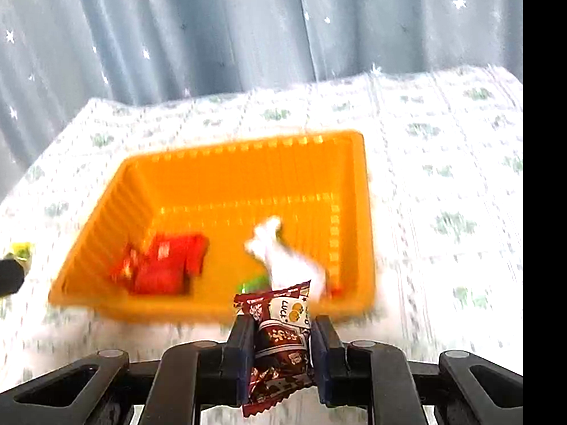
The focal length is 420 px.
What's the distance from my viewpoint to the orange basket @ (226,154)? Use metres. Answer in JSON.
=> {"result_m": 0.451}
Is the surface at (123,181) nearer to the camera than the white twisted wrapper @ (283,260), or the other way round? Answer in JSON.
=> {"result": "white twisted wrapper @ (283,260)"}
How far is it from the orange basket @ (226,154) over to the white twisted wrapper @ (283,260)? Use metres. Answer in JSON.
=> {"result_m": 0.147}
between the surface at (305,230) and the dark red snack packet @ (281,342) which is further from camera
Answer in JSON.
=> {"result": "surface at (305,230)"}
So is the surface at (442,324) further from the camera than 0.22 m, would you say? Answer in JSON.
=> {"result": true}
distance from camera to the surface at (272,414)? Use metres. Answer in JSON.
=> {"result_m": 0.291}
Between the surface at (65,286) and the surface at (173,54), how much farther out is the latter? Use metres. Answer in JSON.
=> {"result_m": 0.401}
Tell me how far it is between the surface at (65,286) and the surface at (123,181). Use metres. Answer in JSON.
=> {"result_m": 0.150}
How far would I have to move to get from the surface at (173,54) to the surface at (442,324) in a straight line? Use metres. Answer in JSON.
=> {"result_m": 0.661}
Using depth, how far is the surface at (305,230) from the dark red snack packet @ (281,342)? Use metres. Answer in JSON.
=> {"result_m": 0.292}
